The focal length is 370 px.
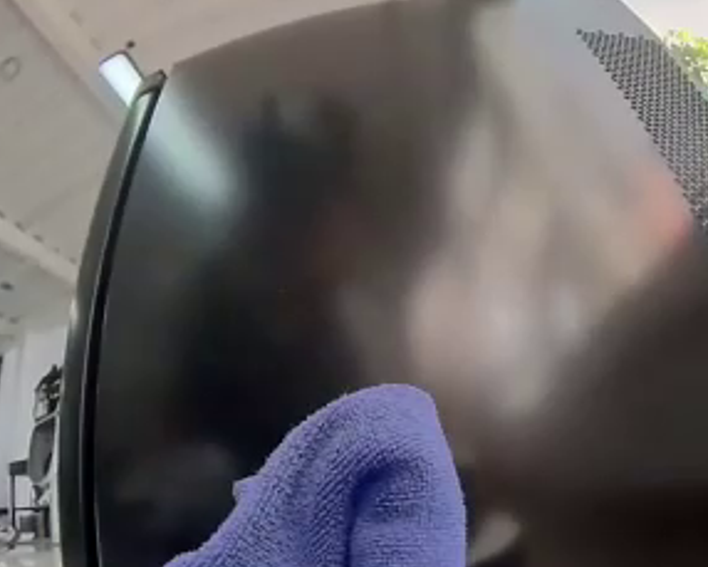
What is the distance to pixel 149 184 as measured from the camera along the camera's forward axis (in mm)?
221

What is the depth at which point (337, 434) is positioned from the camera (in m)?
0.082

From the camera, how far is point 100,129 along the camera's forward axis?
2845 mm

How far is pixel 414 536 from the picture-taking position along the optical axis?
2.51 inches

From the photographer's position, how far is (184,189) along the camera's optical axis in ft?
0.693

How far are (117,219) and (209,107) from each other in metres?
0.090

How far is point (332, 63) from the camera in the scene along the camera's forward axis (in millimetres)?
247

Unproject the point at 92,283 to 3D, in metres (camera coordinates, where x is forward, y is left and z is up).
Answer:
(0.197, 0.145, 0.008)

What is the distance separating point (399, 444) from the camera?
0.253ft

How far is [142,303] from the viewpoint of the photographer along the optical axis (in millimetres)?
181

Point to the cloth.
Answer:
(384, 511)

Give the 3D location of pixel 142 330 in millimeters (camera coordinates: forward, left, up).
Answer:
(173, 102, -18)

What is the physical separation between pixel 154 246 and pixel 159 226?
0.012 metres
